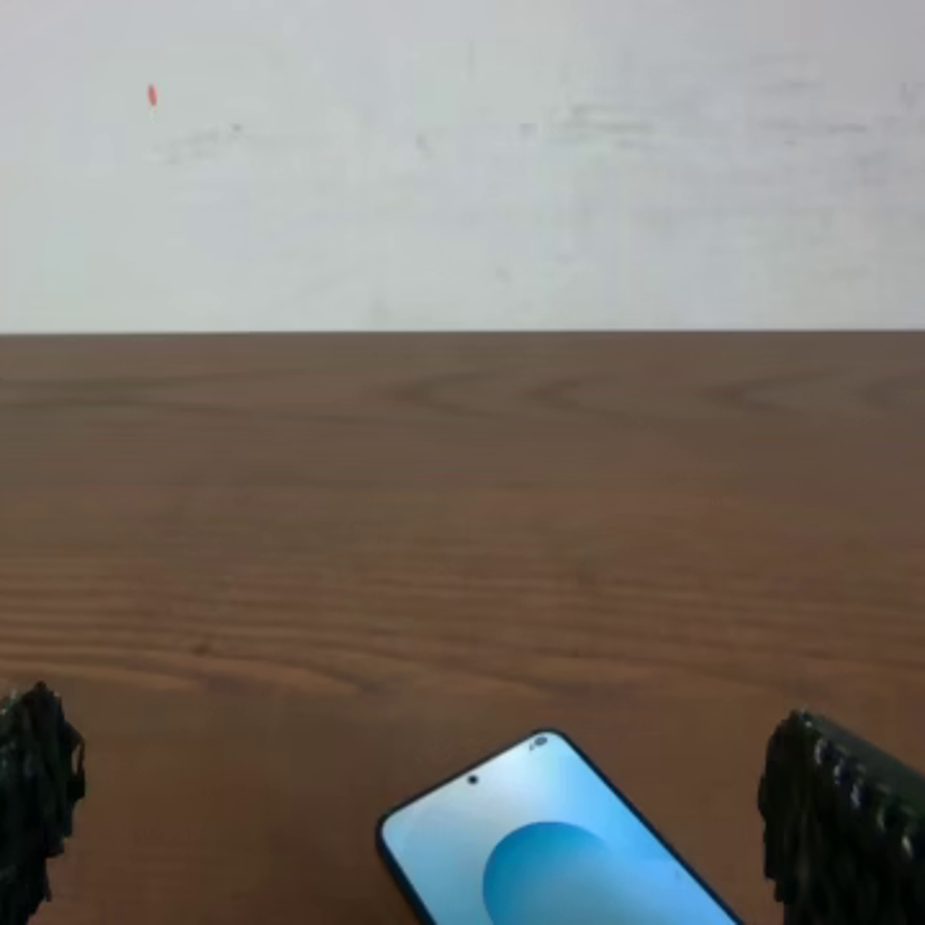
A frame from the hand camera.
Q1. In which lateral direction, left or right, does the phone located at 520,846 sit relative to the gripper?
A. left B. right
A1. B

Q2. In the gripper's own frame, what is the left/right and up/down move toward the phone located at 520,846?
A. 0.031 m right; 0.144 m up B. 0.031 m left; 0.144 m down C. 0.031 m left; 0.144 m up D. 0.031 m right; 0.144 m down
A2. D

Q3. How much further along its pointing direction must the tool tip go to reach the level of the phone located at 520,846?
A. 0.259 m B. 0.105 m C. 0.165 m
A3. B

